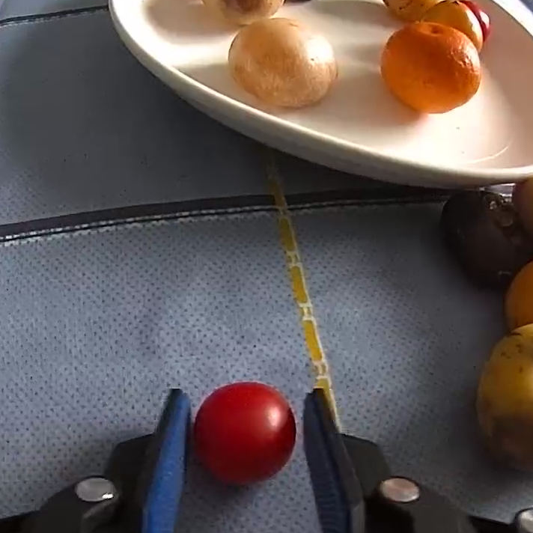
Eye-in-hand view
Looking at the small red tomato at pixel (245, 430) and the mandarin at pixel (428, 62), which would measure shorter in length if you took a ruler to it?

The small red tomato

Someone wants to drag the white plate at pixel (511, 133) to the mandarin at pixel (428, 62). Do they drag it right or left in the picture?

Left

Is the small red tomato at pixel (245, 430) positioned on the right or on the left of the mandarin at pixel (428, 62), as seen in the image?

Left

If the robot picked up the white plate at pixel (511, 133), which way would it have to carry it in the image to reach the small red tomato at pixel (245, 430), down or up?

Down

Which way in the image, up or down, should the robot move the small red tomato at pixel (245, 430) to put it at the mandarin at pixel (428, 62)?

Up

